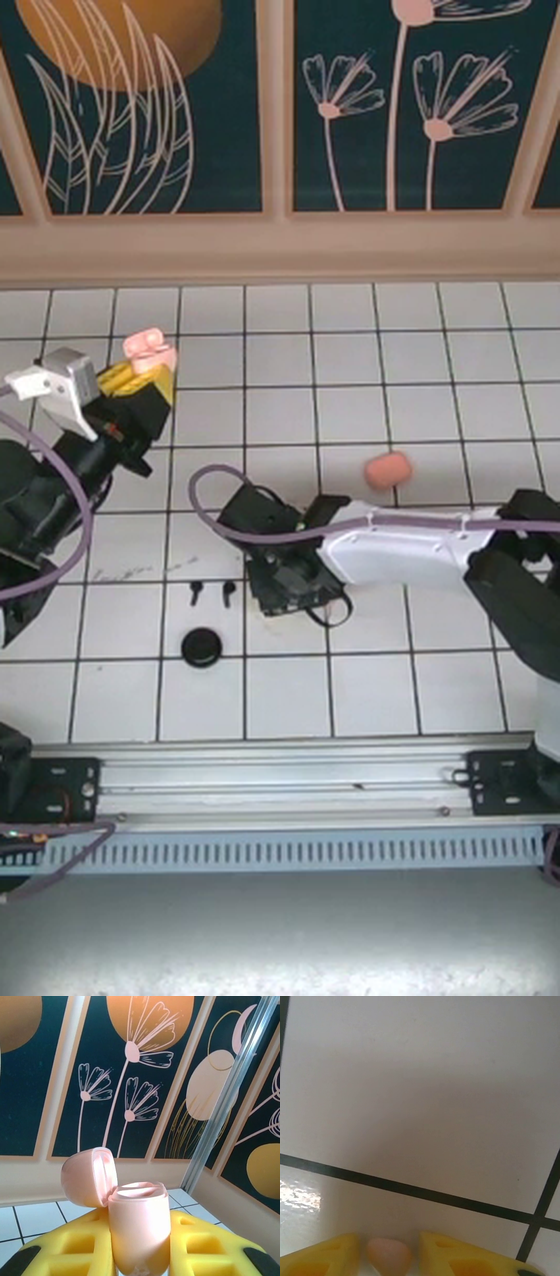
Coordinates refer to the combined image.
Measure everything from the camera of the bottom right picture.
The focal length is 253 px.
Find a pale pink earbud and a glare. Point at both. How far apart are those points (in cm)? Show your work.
Pale pink earbud: at (388, 1257), depth ≈ 9.0 cm
Glare: at (293, 1194), depth ≈ 9.3 cm
Difference across the image ≈ 4.2 cm
Depth difference = 9.3 − 9.0 = 0.3 cm
Distance = √(difference across the image² + depth difference²) = √(4.2² + 0.3²) = 4.2 cm
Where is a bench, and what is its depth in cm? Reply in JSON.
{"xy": [434, 1092], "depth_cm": 8.1}
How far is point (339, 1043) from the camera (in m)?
0.080
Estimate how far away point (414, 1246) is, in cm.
9.4
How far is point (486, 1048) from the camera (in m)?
0.077
